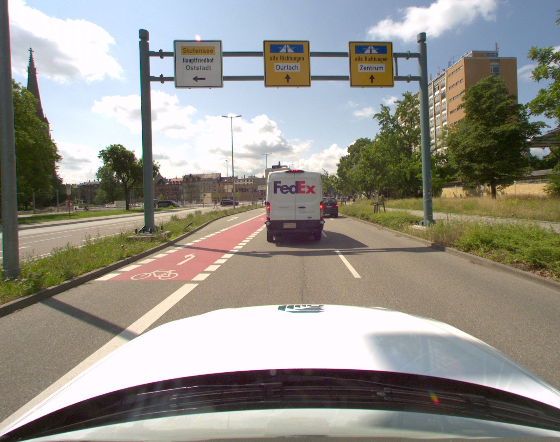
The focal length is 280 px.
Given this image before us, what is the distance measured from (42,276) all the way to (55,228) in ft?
74.8

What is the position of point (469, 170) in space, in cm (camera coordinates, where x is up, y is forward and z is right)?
(431, 2316, 1644)

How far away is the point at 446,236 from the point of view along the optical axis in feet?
27.2

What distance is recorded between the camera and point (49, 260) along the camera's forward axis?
7.02 m

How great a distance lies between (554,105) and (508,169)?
2118cm

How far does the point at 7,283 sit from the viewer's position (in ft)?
16.3

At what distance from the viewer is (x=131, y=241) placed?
32.3 ft

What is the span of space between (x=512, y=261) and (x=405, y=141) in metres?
38.4

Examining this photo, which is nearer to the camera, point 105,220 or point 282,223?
point 282,223

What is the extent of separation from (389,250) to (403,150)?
115 ft

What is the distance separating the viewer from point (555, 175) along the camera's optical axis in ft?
80.4

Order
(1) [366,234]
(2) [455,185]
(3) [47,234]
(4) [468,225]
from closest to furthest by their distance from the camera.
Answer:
1. (4) [468,225]
2. (1) [366,234]
3. (3) [47,234]
4. (2) [455,185]

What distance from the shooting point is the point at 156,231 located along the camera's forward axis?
10.6m

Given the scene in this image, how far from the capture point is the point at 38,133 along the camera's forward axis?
40.9m

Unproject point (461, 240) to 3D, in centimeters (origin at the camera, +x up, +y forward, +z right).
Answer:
(-51, 752, 501)

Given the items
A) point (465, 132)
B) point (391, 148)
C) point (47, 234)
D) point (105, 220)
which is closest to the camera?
point (47, 234)

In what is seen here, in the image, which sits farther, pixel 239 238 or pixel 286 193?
pixel 239 238

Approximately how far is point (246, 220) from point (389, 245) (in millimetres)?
14374

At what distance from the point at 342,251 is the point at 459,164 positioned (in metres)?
21.7

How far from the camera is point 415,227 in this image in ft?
35.6

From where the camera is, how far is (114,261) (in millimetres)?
6999

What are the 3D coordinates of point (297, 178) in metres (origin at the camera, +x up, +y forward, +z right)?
(1.42, 9.31, 0.62)
